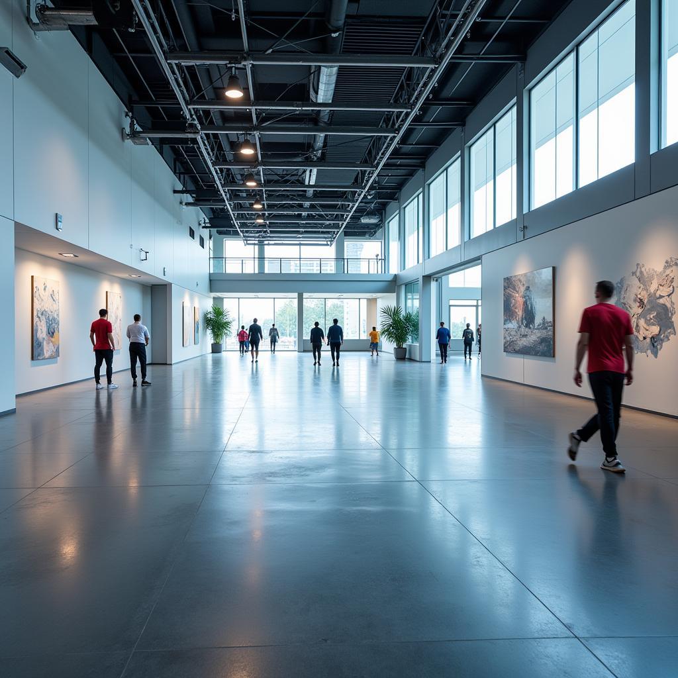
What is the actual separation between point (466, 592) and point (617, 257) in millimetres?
8394

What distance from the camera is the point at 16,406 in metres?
9.47

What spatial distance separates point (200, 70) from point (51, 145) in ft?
13.4

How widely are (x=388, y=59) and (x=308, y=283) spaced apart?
65.8 ft

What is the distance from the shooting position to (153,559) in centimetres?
322

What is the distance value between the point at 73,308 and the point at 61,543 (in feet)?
37.5

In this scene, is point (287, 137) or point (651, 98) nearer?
point (651, 98)

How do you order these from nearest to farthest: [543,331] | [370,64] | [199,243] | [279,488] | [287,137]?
[279,488] → [370,64] → [543,331] → [287,137] → [199,243]

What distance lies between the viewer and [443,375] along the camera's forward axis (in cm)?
1661

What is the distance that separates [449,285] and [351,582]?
29040mm

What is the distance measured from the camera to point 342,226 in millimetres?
27219

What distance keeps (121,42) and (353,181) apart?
35.7ft

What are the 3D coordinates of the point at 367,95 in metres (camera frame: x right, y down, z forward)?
(0.62, -5.39, 12.64)

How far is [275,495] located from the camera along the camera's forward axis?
14.6 ft

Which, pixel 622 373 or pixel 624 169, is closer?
pixel 622 373

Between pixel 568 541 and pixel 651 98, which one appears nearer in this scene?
pixel 568 541

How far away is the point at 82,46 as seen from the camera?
36.1 ft

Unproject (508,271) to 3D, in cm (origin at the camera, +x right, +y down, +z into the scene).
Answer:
(426, -170, 1434)

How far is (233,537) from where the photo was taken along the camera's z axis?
11.7 feet

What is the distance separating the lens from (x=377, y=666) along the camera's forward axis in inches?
87.5

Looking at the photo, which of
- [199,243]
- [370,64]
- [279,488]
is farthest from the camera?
[199,243]

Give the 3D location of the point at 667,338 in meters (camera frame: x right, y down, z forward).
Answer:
(4.81, 0.00, 8.38)

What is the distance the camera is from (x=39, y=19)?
29.1ft
